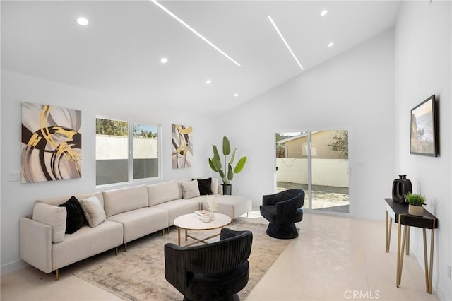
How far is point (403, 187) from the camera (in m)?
3.279
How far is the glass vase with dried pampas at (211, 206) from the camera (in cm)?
368.8
